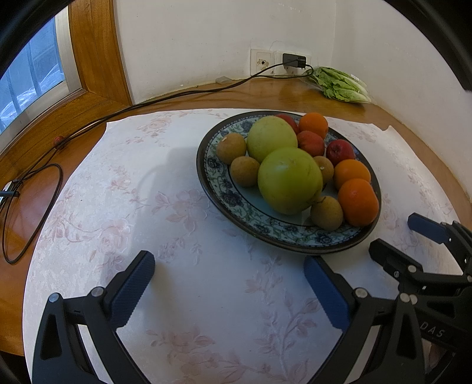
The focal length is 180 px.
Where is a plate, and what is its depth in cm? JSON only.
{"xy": [243, 206], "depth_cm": 13.0}
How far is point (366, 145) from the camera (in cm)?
20.5
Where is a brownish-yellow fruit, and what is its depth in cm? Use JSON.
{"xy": [232, 147], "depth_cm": 14.3}
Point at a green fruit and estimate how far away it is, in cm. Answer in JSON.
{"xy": [289, 176], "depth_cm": 10.2}
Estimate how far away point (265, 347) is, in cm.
7.6
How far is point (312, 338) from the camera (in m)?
0.076
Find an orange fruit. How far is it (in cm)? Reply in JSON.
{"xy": [357, 200], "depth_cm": 9.7}
